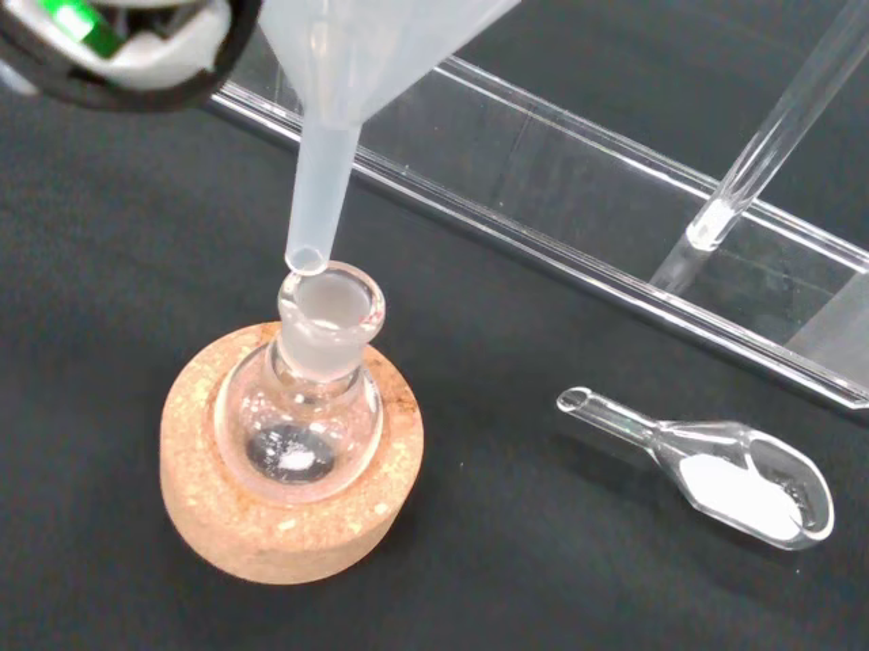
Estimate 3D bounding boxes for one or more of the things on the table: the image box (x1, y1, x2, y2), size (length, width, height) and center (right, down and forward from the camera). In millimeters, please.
- glass weighing scoop: [557, 388, 834, 551]; [106, 29, 27]; [96, 51, 305] mm

